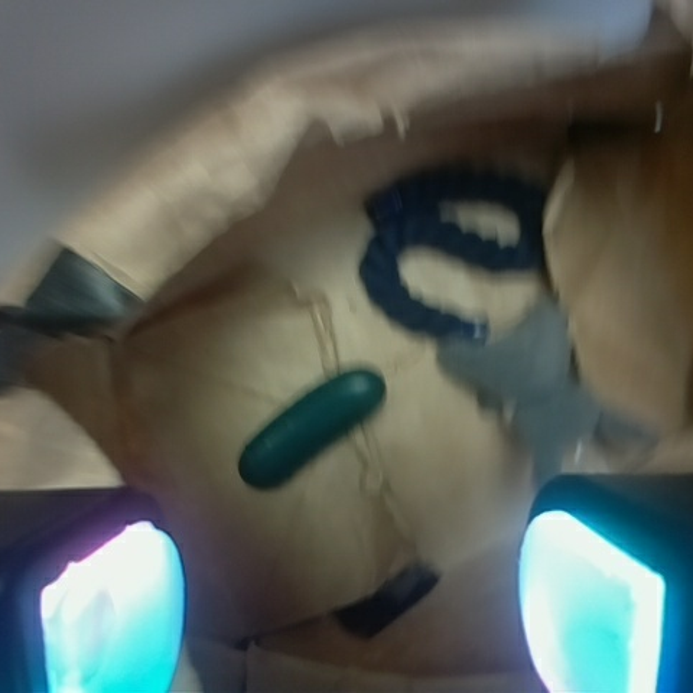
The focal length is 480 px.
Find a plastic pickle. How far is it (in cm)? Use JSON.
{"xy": [311, 426], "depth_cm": 19.4}
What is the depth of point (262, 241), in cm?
21.1
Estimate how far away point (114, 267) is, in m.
0.110
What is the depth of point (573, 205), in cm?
21.1
